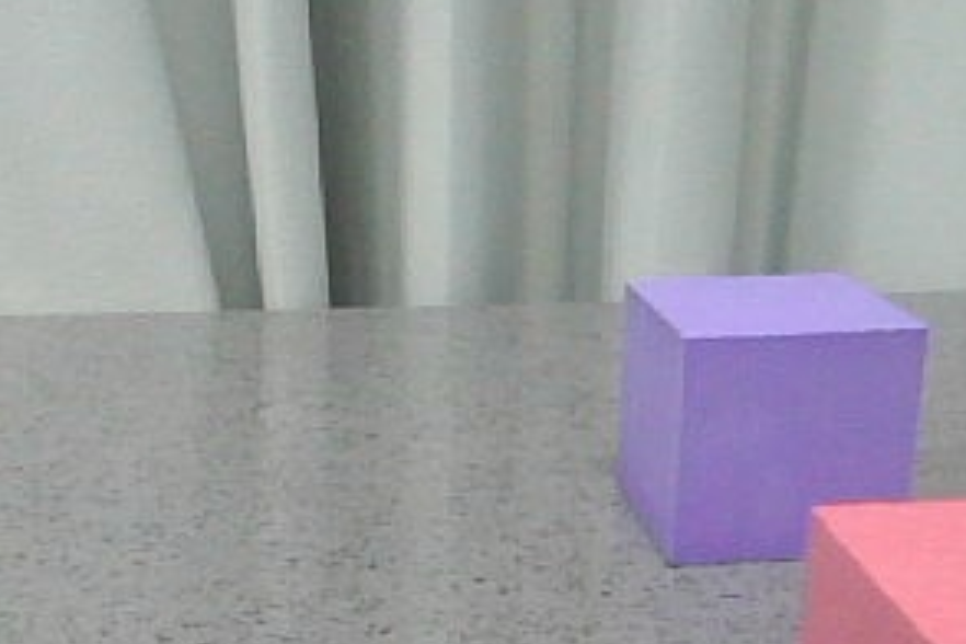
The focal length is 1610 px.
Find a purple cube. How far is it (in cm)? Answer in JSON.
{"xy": [770, 386], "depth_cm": 39.0}
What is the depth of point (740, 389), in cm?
39.0
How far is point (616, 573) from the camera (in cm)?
40.2
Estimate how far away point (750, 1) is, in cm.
65.3
